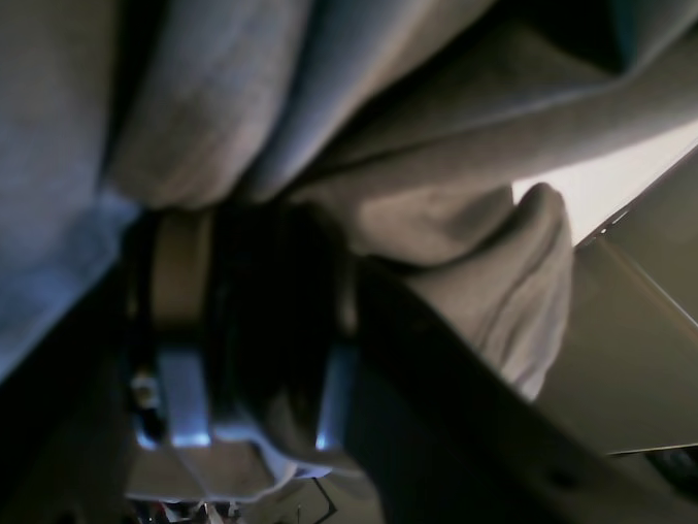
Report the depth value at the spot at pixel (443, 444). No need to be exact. About 3 inches.
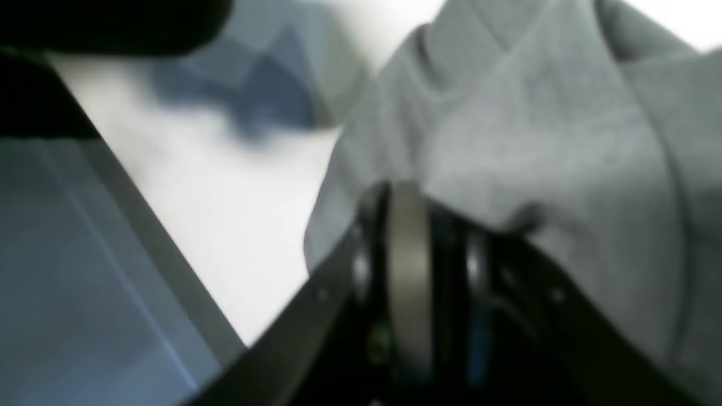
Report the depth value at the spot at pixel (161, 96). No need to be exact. About 10 inches.
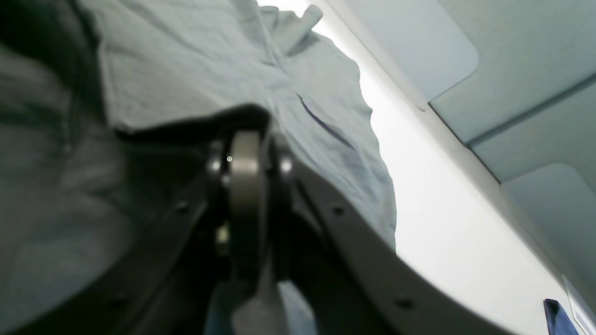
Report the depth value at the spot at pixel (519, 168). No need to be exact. About 26 inches.
